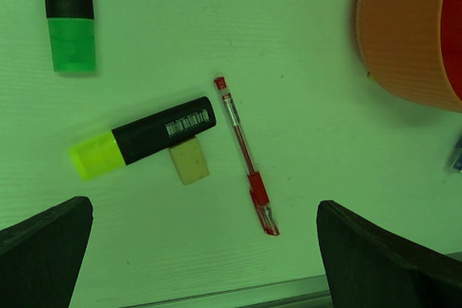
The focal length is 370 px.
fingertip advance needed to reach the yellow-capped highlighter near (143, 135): 9.5 centimetres
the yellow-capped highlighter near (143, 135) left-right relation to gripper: left
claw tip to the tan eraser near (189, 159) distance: 13.0 centimetres
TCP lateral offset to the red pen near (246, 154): 3.0 centimetres right
